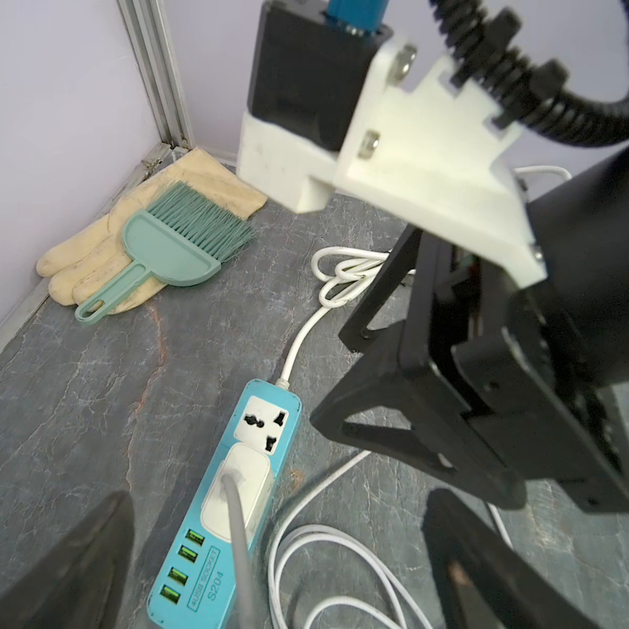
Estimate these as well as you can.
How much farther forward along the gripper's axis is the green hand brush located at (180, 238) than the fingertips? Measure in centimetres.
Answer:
About 31.9cm
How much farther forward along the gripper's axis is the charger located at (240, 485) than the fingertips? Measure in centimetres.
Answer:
About 9.7cm
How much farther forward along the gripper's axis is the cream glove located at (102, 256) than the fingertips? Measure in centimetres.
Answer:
About 30.8cm
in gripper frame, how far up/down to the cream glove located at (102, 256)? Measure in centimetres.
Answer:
3.7cm down
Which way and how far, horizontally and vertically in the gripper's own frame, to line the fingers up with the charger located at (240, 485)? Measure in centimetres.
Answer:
2.0cm left, then 11.5cm down
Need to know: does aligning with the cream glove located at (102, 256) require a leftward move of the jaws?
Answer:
Yes
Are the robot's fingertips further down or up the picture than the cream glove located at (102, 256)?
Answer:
Down
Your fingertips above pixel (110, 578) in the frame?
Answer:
Yes
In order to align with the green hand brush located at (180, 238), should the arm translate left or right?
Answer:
Left
